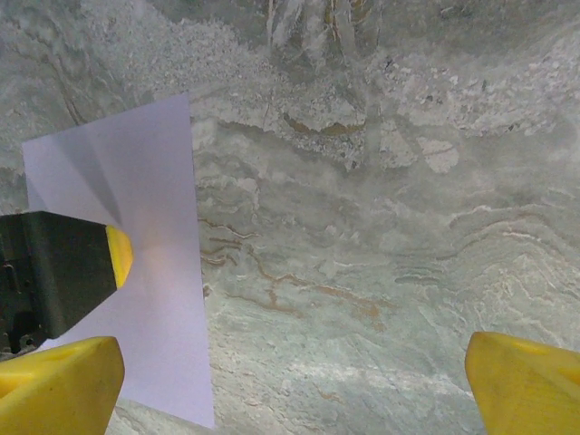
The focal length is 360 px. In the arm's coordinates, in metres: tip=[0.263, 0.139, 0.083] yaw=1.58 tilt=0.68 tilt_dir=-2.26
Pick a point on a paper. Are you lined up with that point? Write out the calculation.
Paper: at (120, 169)
Going straight down, the gripper lands at: (378, 295)
Gap right in the picture: about -0.171 m
Gap up in the picture: about 0.067 m
Picture right, in the arm's axes = (cos(yaw), sin(yaw)) = (cos(1.58), sin(1.58)) = (-0.009, 1.000)
Picture up, in the arm's axes = (-sin(yaw), cos(yaw)) = (-1.000, -0.009)
Move = gap right * picture right + gap up * picture up = -0.171 * (-0.009, 1.000) + 0.067 * (-1.000, -0.009) = (-0.065, -0.172) m
Goal = tip + move = (0.263, 0.139) + (-0.065, -0.172) = (0.198, -0.033) m
Length of the move = sqrt((-0.065)^2 + (-0.172)^2) = 0.184 m
Lined up (within 0.02 m)? 0.184 >= 0.02, so no
